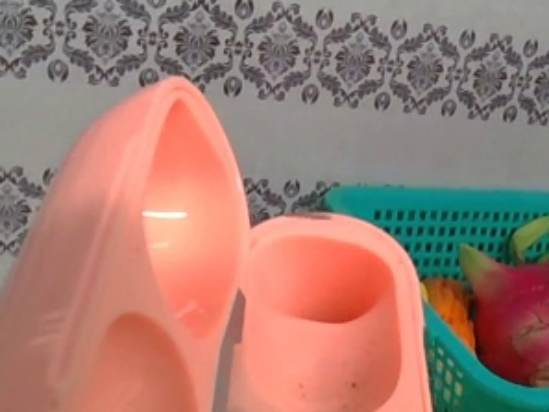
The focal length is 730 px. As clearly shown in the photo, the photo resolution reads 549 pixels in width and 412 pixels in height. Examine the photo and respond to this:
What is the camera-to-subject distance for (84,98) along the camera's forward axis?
0.504m

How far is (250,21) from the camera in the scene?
1.681 feet

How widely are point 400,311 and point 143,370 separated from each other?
0.029 m

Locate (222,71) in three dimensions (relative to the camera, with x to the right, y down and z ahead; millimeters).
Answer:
(-36, -95, 522)

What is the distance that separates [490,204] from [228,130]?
23.8cm

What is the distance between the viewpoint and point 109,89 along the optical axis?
0.506 m

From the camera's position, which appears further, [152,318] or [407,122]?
[407,122]

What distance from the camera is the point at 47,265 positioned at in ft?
0.184

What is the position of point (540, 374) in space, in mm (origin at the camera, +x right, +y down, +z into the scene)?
(178, 112, 473)

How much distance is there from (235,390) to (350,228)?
0.025m

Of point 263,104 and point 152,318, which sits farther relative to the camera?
point 263,104

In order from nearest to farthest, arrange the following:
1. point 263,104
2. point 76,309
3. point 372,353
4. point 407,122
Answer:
point 76,309, point 372,353, point 263,104, point 407,122

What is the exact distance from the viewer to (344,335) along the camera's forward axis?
8.1 cm

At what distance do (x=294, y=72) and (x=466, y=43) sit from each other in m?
0.140

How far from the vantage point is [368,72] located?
55.4 cm

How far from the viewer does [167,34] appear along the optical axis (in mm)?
501

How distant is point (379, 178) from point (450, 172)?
0.065m

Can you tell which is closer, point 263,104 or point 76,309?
point 76,309

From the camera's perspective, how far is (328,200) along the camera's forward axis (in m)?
0.549

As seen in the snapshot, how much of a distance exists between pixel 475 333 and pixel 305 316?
18.12 inches

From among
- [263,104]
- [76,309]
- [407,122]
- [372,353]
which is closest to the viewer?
[76,309]

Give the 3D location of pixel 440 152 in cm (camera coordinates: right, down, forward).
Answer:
(13.8, -4.4, 60.2)

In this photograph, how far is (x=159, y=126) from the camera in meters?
0.068
